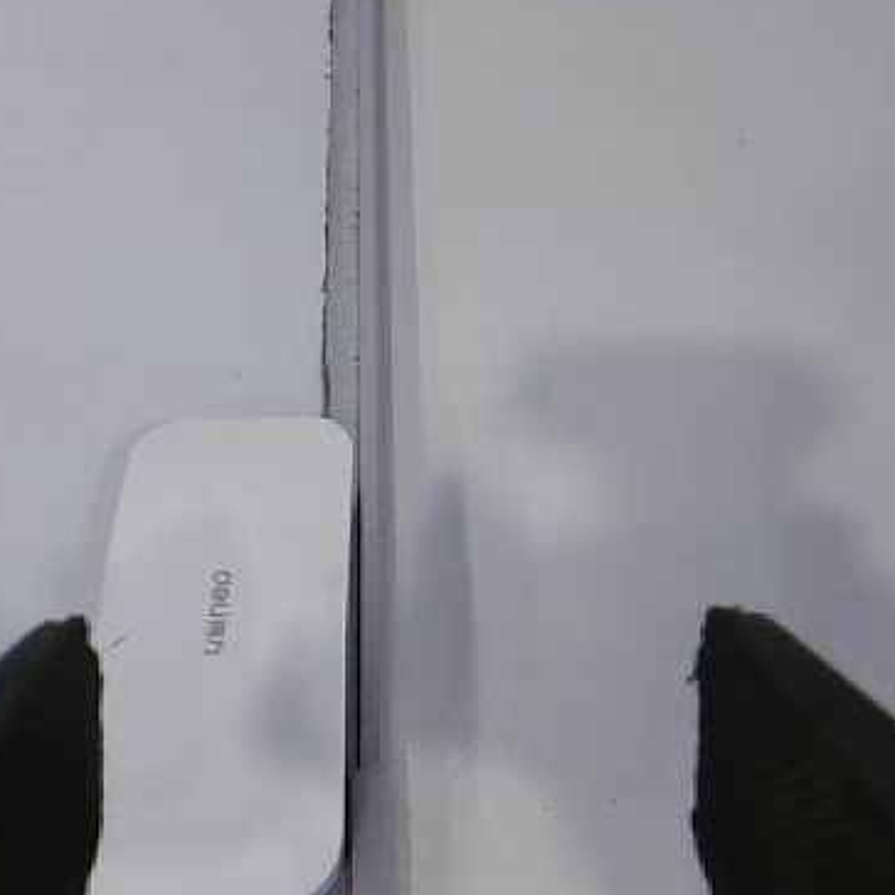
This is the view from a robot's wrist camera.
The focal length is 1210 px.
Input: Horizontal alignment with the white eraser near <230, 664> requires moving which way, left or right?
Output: left
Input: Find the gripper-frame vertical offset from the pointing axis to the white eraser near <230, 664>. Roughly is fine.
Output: Go 9 cm down.
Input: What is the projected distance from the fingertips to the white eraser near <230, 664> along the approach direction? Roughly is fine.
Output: Around 14 cm to go.
